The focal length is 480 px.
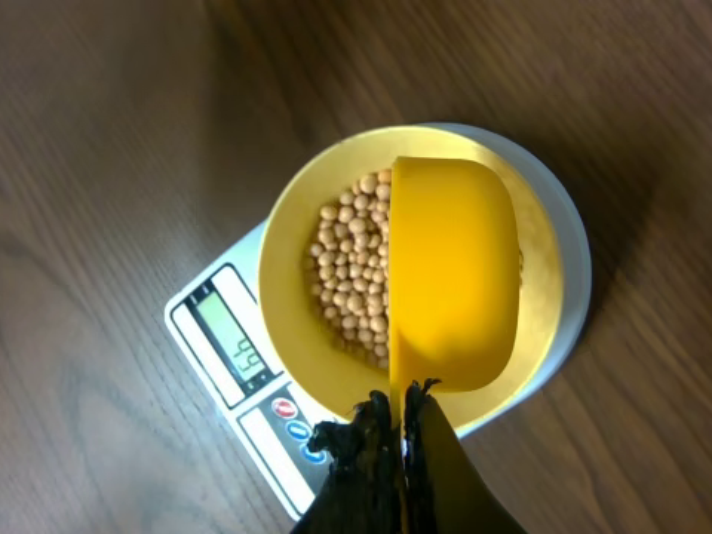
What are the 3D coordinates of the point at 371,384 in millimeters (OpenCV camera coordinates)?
(7, 53, 216)

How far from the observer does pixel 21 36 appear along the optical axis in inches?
12.78

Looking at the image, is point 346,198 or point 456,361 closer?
point 456,361

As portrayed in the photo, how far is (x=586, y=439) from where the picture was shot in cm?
24.5

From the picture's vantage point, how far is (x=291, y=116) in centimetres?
27.9

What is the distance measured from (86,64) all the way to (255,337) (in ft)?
0.683

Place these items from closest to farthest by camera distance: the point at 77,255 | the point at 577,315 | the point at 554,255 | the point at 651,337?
1. the point at 554,255
2. the point at 577,315
3. the point at 651,337
4. the point at 77,255

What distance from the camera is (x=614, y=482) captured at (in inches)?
9.55

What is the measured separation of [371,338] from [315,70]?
15.7 cm

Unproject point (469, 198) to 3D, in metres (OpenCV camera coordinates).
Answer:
(0.028, -0.017, 0.117)

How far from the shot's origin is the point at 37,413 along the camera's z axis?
33.4cm

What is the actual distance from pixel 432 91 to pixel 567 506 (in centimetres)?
23.4

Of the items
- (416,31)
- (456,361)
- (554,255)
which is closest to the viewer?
(456,361)

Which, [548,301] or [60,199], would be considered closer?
[548,301]

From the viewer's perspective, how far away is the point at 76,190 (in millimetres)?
319

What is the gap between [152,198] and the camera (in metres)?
0.305

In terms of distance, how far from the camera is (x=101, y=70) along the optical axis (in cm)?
31.0

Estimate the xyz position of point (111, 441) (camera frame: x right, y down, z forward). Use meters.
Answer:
(-0.157, 0.113, 0.320)

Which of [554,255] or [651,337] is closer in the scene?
[554,255]

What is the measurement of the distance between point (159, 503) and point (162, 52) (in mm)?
282

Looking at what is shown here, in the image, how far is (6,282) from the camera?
1.103 feet

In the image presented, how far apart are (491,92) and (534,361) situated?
150 mm

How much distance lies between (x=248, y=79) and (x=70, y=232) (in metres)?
0.154
